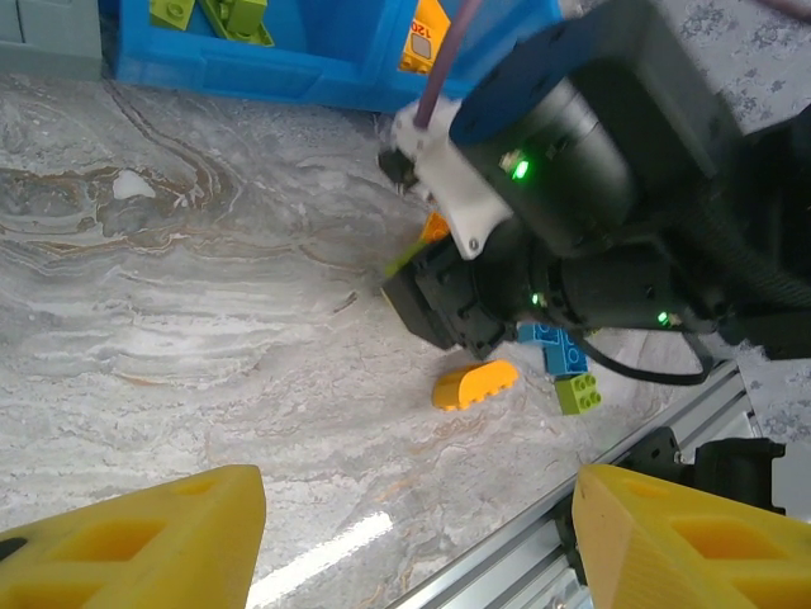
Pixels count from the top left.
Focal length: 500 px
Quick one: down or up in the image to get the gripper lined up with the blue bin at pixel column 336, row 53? Up.
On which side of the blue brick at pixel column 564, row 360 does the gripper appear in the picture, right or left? Left.
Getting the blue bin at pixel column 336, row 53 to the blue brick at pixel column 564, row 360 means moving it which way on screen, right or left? Right.
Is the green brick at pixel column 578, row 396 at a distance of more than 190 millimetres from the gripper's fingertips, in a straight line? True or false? True.
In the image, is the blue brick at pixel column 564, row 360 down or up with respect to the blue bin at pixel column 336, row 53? Down.
